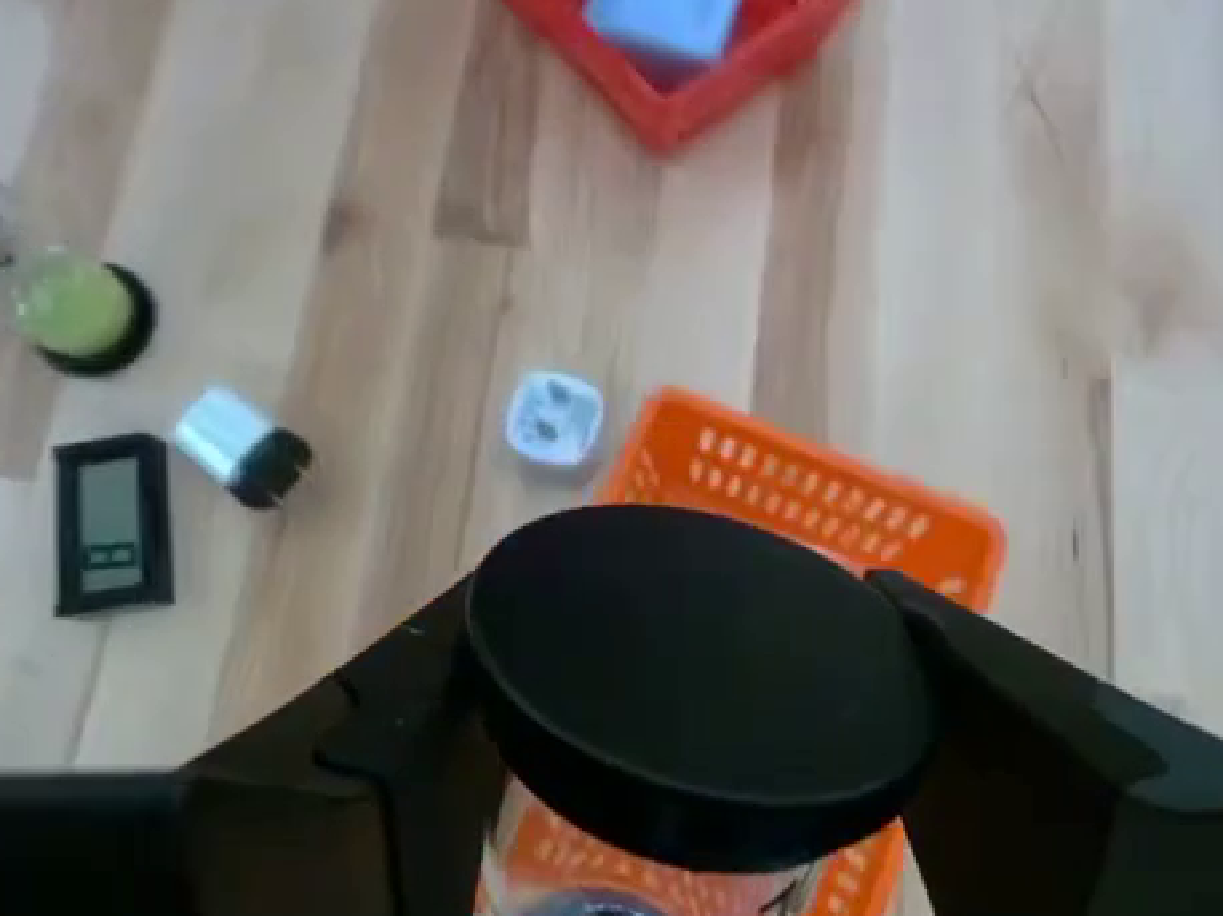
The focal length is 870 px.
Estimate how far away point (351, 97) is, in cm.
36.0
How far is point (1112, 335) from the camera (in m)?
0.325
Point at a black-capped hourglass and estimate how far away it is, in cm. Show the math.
Position in the image: (698, 674)
Edge pixels: (484, 719), (925, 719)
Size in pixels = 925 - 484 = 441 px
Real size ≈ 3.9 cm
Distance = focal length · real size / size in pixels = 870 · 3.9 / 441 = 7.7 cm
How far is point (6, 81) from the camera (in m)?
0.367
